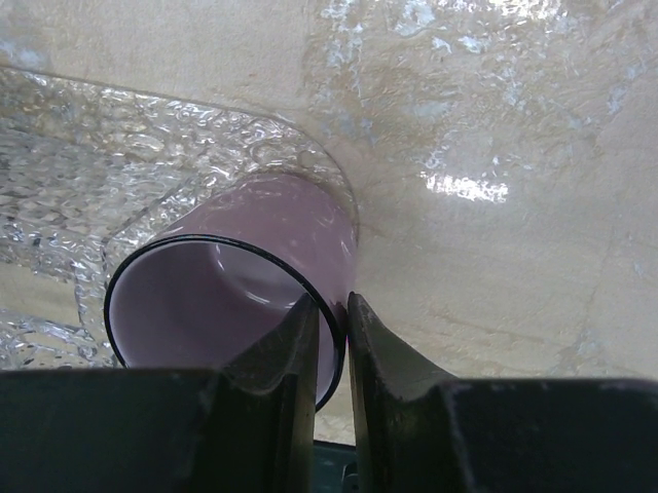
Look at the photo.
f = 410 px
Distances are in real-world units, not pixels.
| range the spot at pixel [23, 340] to the spot at pixel [546, 133] | 35.2 cm |
| spatial distance the spot at pixel [382, 178] to the spot at pixel [638, 54] | 11.9 cm |
| the spot at pixel [535, 335] vs the spot at pixel [546, 133] farther | The spot at pixel [535, 335] |
| distance from camera to the spot at pixel [638, 54] | 16.8 cm |
| the spot at pixel [400, 424] depth value | 4.9 cm |
